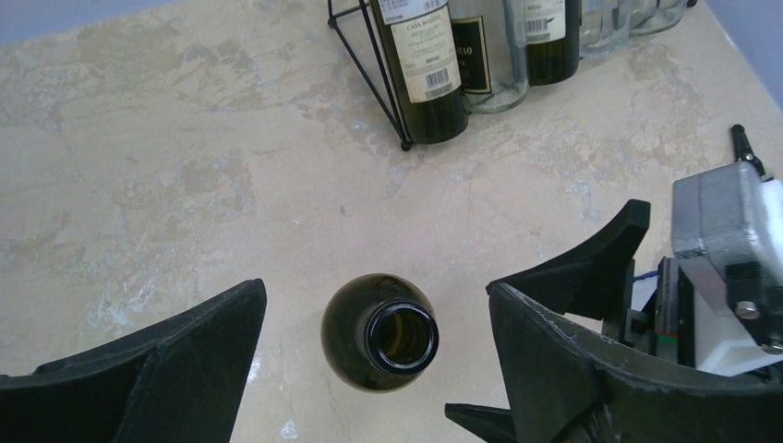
> sideways offset the racked bottles at pixel [420, 65] vs gripper
[cm]
3.0 centimeters to the right
> if the hand moves 64 centimeters straight ahead, does it still fall short of the racked bottles at pixel [420, 65]
Reply YES or NO.
NO
